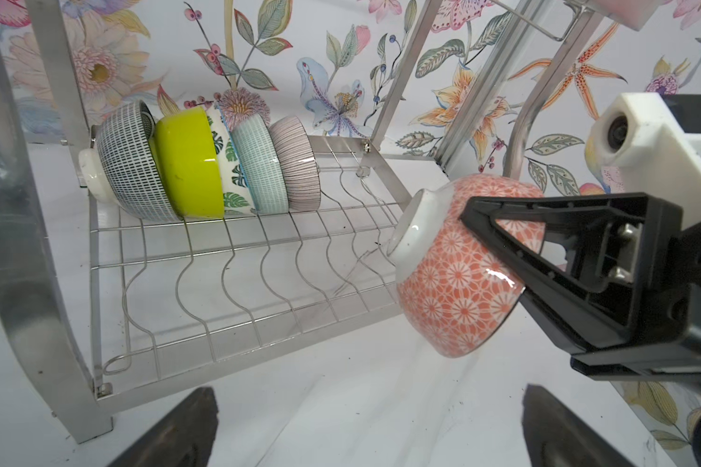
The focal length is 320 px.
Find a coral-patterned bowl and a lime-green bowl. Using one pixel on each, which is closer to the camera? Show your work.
Coral-patterned bowl: pixel (457, 289), depth ~ 16.1 cm
Lime-green bowl: pixel (181, 143), depth ~ 29.1 cm
Compare the depths: 16.1 < 29.1
Closer to the camera: coral-patterned bowl
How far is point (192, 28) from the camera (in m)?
0.421
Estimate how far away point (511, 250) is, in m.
0.151
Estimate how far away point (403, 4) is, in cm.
51.4
